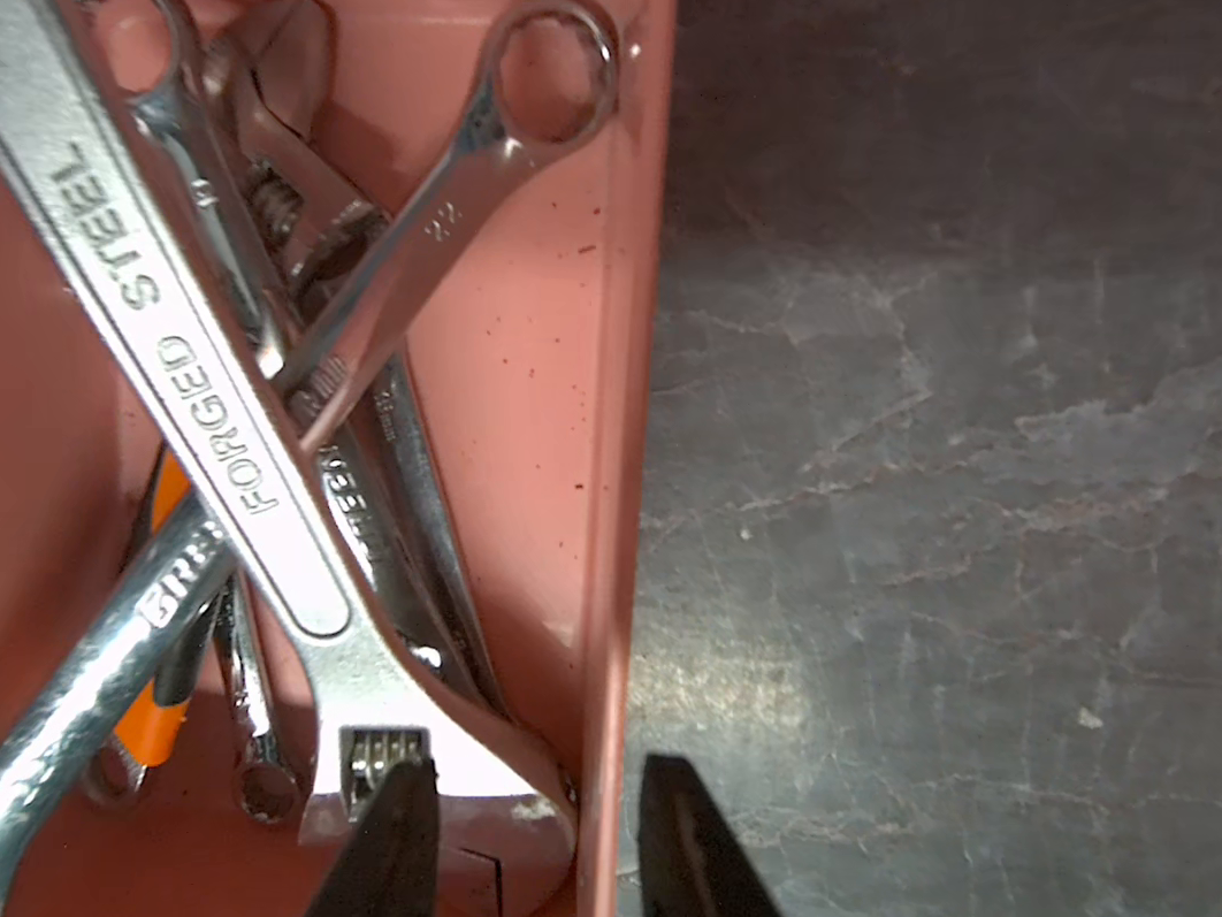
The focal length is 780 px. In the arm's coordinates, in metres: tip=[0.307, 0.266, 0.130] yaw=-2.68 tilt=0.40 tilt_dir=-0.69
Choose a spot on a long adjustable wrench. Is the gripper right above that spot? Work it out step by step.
Long adjustable wrench: at (176, 358)
Spot straight below the gripper: (604, 528)
Gap right in the image ≈ -0.077 m
Gap up in the image ≈ 0.046 m
Image right, in the arm's axes = (cos(yaw), sin(yaw)) = (cos(-2.68), sin(-2.68)) = (-0.895, -0.445)
Image up, in the arm's axes = (-sin(yaw), cos(yaw)) = (0.445, -0.895)
Move = gap right × image right + gap up × image up = -0.077 × (-0.895, -0.445) + 0.046 × (0.445, -0.895) = (0.089, -0.007) m
Target = tip + move = (0.307, 0.266) + (0.089, -0.007) = (0.396, 0.259) m
Length of the move = √(0.089² + (-0.007)²) = 0.089 m
Lined up (within 0.02 m)? 0.089 ≥ 0.02, so no
